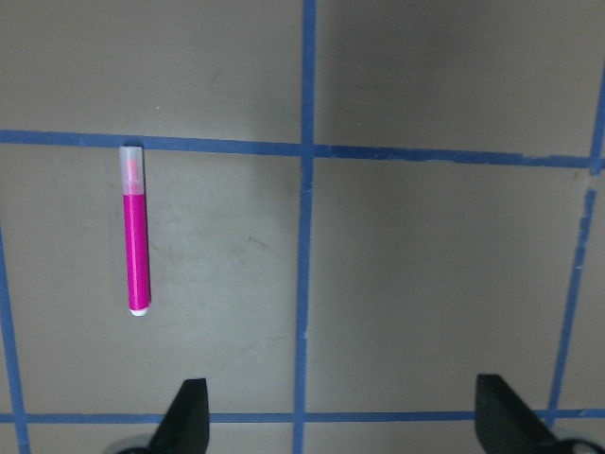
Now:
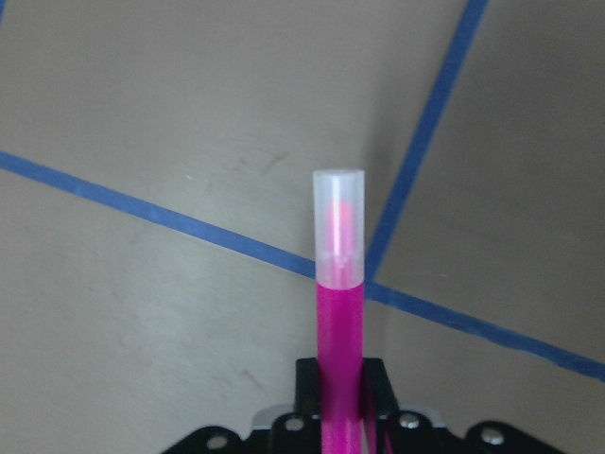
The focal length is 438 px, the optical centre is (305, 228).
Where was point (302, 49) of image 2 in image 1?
out of view
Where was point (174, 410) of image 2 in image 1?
[243, 295]
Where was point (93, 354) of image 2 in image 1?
[167, 276]
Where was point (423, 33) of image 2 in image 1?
out of view
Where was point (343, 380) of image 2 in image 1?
on the gripper
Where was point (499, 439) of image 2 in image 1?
on the gripper
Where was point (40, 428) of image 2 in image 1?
[146, 350]
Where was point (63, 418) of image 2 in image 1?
[161, 335]
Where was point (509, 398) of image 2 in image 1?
[477, 196]
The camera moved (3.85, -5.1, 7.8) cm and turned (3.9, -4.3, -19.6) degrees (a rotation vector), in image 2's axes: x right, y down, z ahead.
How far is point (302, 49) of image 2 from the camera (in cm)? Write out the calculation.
Same point in image 1: out of view, so can't triangulate
Estimated depth ≈ 23.0 cm
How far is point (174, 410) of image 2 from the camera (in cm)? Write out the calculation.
Same point in image 1: (243, 295)
Lens distortion: small
Corrected for the turn = (243, 295) rotated by (-3.9, 4.3, 19.6) degrees = (251, 305)
Parallax in y = 305 - 410 = -105 px
Pixels from centre = 305 - 228 = 77 px
Depth = (focal length * move down - pixels from centre * move ahead) / parallax = (438 * (-5.1) - 77 * 7.8) / (-105) = (-2233.8 - 600.6) / (-105) = -2834.4 / (-105) = 27.0 cm
